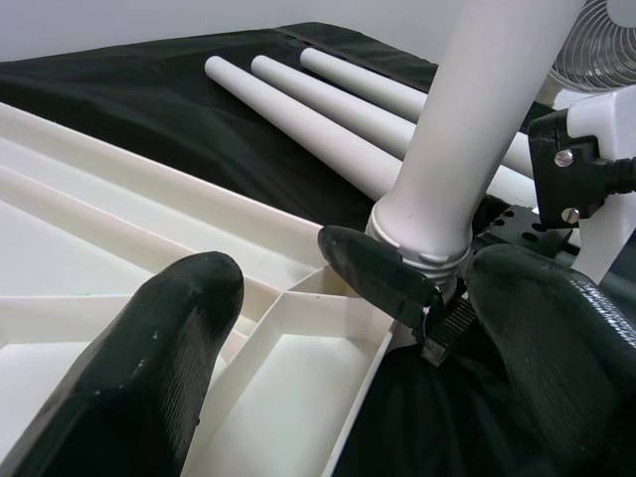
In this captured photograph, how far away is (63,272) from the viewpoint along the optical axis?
21.6 centimetres

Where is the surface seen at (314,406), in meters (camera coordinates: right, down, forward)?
(-0.003, 0.072, 0.171)

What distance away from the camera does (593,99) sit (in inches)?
5.45

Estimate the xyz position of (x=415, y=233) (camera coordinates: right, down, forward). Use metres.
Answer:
(0.042, -0.003, 0.177)

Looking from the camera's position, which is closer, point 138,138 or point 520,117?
point 520,117

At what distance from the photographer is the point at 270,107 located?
372 millimetres

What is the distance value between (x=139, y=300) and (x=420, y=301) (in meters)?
0.112

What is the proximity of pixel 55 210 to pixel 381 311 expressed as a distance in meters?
0.208

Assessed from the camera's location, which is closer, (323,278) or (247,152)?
(323,278)

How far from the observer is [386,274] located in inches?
6.37

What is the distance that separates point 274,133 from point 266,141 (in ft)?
0.057

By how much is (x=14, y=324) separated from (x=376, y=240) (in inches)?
6.17

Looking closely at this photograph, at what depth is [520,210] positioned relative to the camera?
7.58 inches

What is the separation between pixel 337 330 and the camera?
19.4 centimetres

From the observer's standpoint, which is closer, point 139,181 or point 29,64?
point 139,181

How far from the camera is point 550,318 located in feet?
0.234

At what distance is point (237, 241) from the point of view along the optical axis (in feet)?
0.825

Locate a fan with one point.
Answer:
[596, 49]
